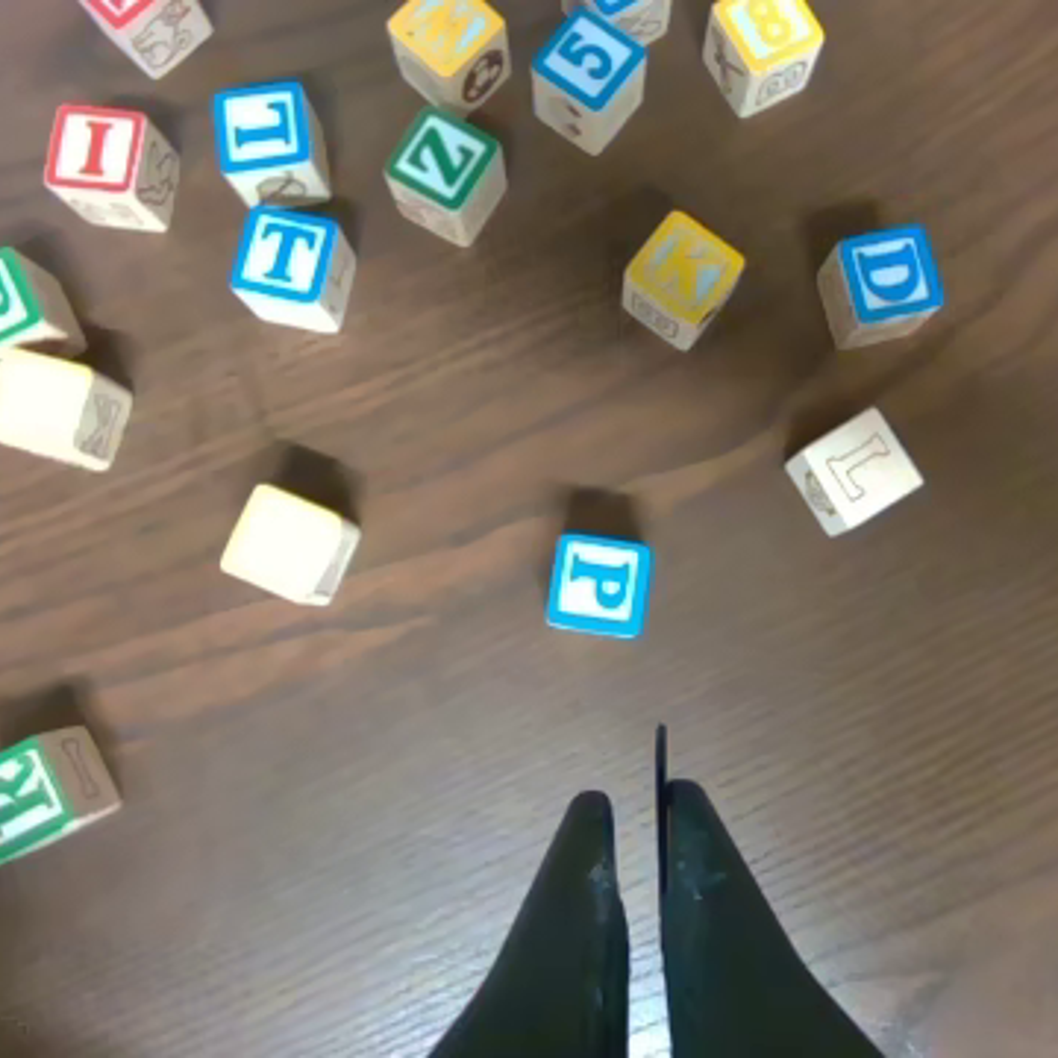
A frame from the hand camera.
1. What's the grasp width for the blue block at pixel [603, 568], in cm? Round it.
3 cm
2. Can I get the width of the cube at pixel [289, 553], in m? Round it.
0.04 m
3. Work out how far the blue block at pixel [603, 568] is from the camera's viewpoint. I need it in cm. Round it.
31 cm
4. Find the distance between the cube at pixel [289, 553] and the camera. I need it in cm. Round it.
30 cm
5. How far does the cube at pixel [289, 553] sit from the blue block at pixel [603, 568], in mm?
101 mm
